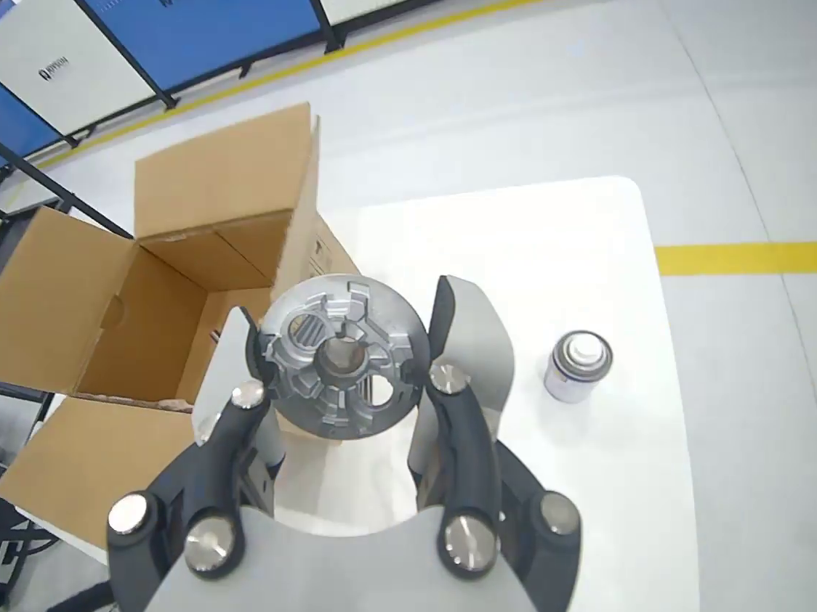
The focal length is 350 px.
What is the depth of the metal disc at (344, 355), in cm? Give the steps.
True size ≈ 5.7 cm
Endpoints: (336, 274), (353, 439)
Size in pixels = √((353 − 336)² + (439 − 274)²) = 166 px
Distance from the camera = focal length × true size ÷ size in pixels = 350 × 5.7 ÷ 166 = 12.0 cm
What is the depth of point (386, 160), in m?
1.559
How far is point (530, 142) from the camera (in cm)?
131.8
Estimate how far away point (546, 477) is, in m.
0.333
